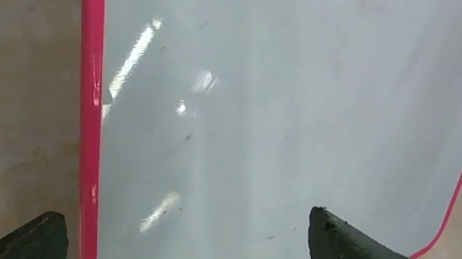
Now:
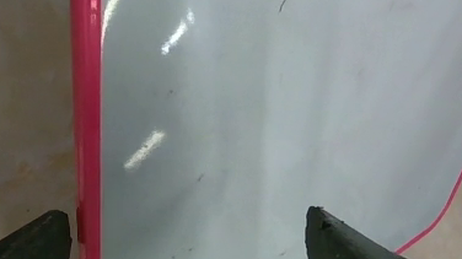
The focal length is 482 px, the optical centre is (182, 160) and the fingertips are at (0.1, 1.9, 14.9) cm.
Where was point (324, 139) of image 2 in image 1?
[306, 131]
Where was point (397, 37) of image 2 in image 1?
[371, 37]
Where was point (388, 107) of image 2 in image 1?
[369, 107]
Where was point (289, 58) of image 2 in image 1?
[268, 38]
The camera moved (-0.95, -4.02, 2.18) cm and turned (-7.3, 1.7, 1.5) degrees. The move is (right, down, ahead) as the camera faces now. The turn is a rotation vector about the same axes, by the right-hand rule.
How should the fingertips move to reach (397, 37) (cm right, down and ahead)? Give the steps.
Same point in image 1: (371, 37)
Lens distortion: small
Corrected for the turn = (371, 37) rotated by (7.3, -1.7, -1.5) degrees = (358, -34)
Disparity in y = -34 - 37 = -71 px
Pixels from centre = -34 - 160 = -194 px
Depth = (focal length * move down - pixels from centre * move ahead) / disparity = (482 * (-4.02) - (-194) * 2.18) / (-71) = (-1937.64 - (-422.92)) / (-71) = -1514.72 / (-71) = 21.3 cm
Right of the camera ≈ 9.7 cm
Down from the camera ≈ -5.5 cm
From the fingertips = (right, down, depth) - fingertips = (9.7, -5.5, 21.3) - (0.1, 1.9, 14.9) = (9.6, -7.4, 6.4) cm
Between the fingers? no
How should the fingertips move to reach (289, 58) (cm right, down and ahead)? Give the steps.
Same point in image 1: (268, 38)
Lens distortion: small
Corrected for the turn = (268, 38) rotated by (7.3, -1.7, -1.5) degrees = (252, -31)
Disparity in y = -31 - 58 = -89 px
Pixels from centre = -31 - 160 = -191 px
Depth = (focal length * move down - pixels from centre * move ahead) / disparity = (482 * (-4.02) - (-191) * 2.18) / (-89) = (-1937.64 - (-416.38)) / (-89) = -1521.26 / (-89) = 17.1 cm
Right of the camera = (x - centre x) * depth / focal length = (289 - 182) * 17.1 / 482 = 3.8 cm
Down from the camera = (y - centre y) * depth / focal length = (58 - 160) * 17.1 / 482 = -3.6 cm
From the fingertips = (right, down, depth) - fingertips = (3.8, -3.6, 17.1) - (0.1, 1.9, 14.9) = (3.7, -5.5, 2.2) cm
Between the fingers? no
